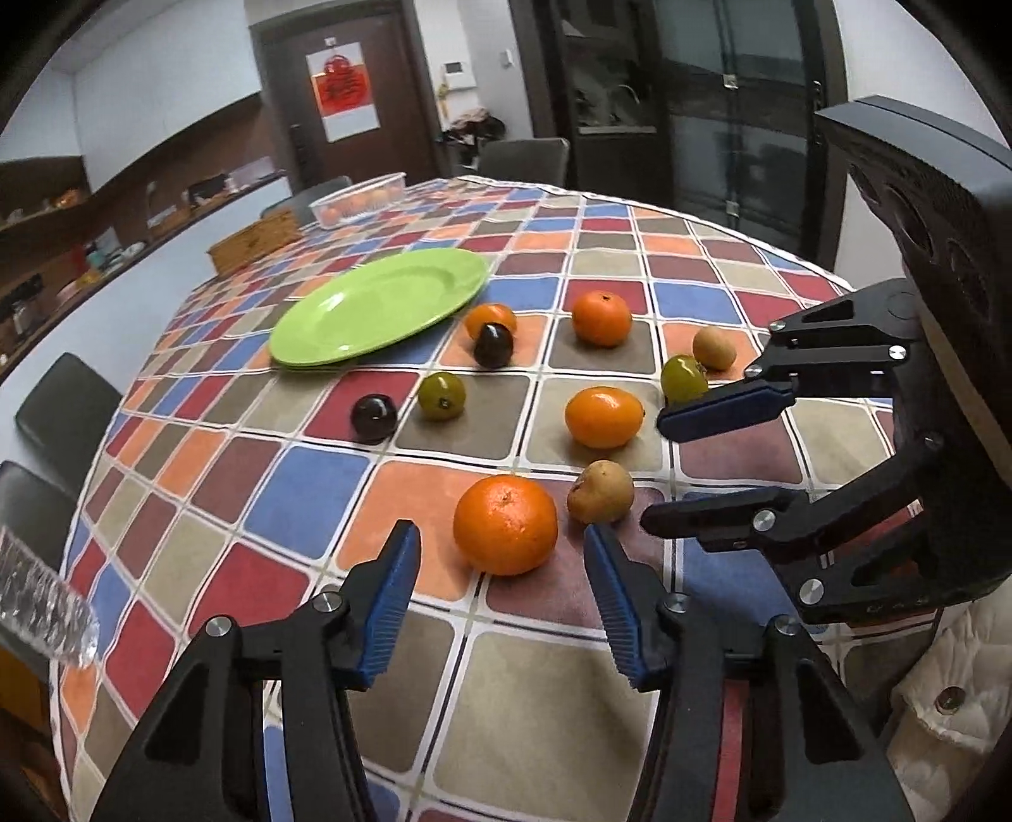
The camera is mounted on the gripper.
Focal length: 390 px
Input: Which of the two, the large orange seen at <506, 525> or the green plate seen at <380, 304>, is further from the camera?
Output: The green plate.
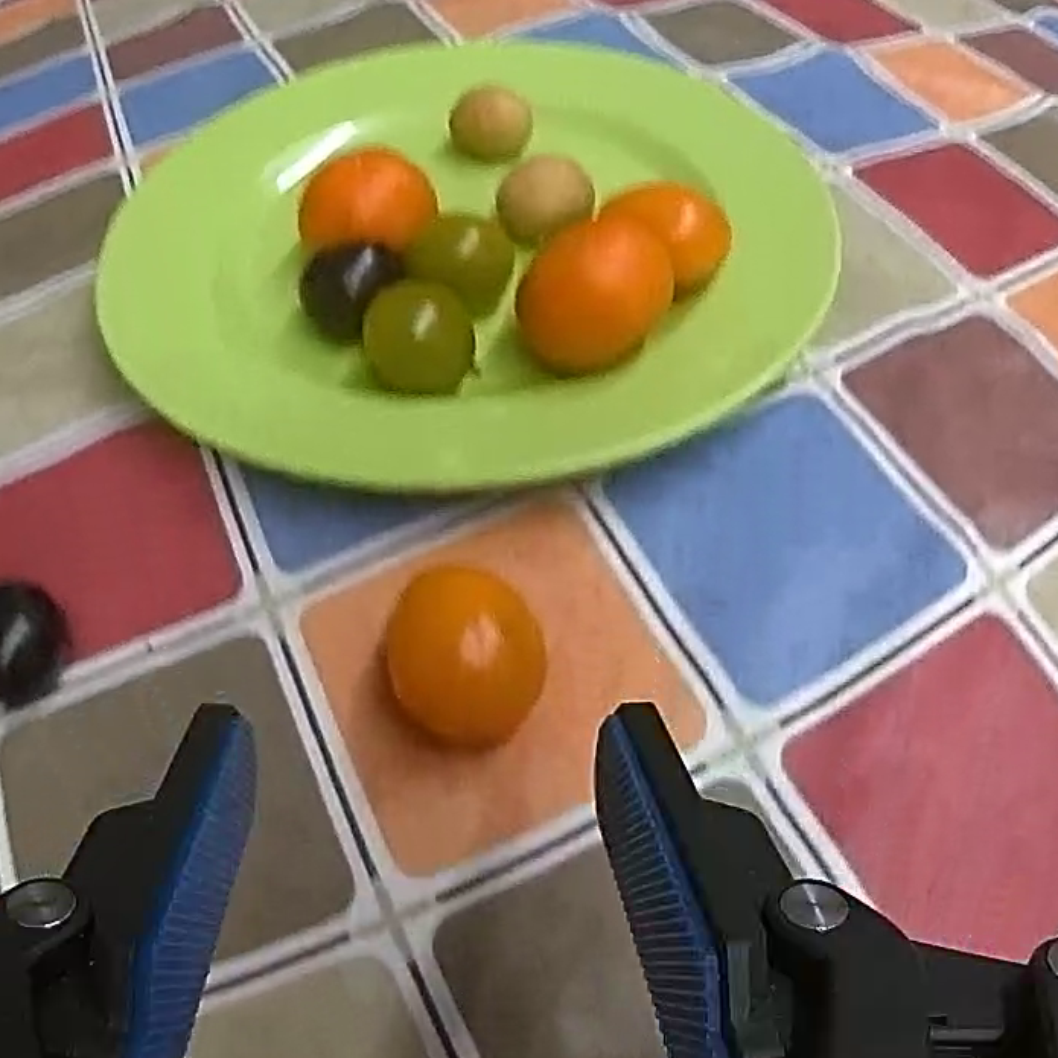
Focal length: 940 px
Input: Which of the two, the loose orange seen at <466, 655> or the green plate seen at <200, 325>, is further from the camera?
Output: The green plate.
